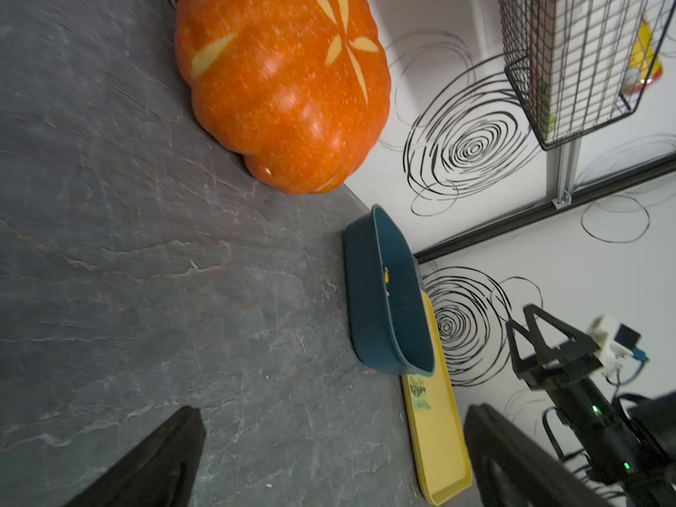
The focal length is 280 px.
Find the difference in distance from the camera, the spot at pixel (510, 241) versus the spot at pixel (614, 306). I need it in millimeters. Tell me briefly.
By about 168 mm.
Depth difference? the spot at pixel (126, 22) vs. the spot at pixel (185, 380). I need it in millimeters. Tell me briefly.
Something like 57 mm.
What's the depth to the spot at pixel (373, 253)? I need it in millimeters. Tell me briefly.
Somewhere near 407 mm.
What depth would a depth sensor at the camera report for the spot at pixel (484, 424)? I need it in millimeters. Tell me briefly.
I'd estimate 85 mm.
